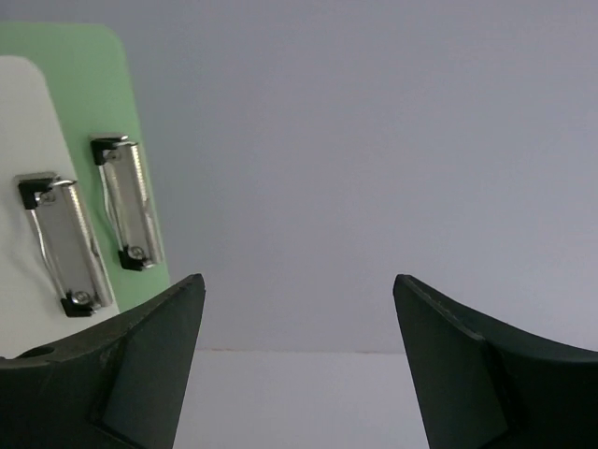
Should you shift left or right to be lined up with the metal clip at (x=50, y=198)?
Left
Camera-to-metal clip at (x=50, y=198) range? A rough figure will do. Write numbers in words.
Twenty-one centimetres
